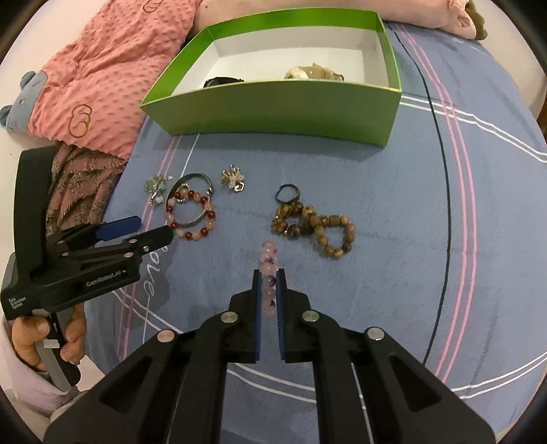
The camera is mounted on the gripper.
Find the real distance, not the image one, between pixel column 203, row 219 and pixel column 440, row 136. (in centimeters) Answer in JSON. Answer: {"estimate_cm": 27.2}
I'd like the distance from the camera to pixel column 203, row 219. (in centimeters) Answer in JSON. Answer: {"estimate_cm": 20.5}
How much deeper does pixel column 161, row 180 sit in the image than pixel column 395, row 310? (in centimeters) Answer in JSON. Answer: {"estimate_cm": 9.8}
